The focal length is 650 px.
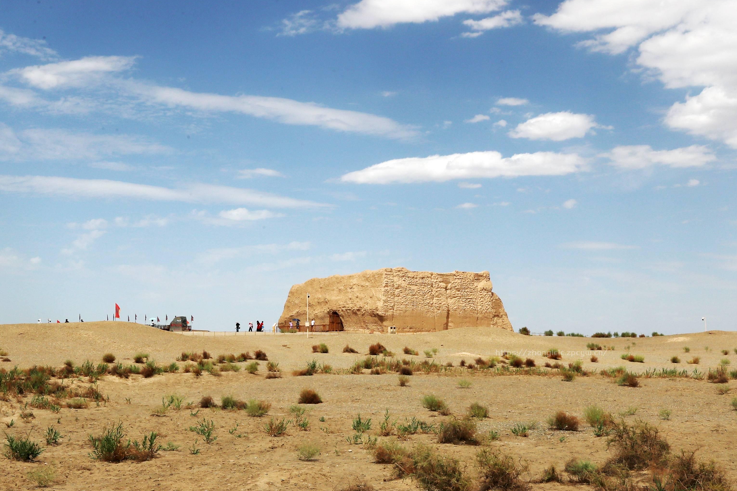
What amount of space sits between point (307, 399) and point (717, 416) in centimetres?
1021

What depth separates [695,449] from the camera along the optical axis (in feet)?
32.5

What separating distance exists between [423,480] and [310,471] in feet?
8.77

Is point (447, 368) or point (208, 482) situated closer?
point (208, 482)

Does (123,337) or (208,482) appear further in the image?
(123,337)

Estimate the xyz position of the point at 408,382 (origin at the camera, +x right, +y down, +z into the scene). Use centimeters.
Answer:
(139, 477, 2227)

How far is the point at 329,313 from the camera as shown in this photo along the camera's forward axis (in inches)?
2296

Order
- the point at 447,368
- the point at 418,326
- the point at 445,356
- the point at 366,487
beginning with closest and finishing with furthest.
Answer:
the point at 366,487 < the point at 447,368 < the point at 445,356 < the point at 418,326

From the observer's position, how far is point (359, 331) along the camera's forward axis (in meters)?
53.0

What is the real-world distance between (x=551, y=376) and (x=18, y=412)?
18.0 metres

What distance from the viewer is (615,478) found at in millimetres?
8779

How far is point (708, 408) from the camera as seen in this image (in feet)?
52.2

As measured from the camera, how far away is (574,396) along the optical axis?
18.9 m

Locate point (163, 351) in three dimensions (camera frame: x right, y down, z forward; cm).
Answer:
(-1068, 557, 3346)

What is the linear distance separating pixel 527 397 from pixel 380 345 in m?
18.5

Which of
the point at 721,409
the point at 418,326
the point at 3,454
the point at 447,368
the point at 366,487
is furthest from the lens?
the point at 418,326

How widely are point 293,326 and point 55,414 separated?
141 feet

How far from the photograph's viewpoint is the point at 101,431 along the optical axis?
1347 cm

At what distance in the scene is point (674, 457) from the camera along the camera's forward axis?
29.5 ft

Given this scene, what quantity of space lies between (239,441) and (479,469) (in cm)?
532

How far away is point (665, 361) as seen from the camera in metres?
32.4

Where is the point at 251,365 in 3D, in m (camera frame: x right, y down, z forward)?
(-4.92, 5.07, 27.06)

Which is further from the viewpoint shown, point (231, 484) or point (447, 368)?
point (447, 368)
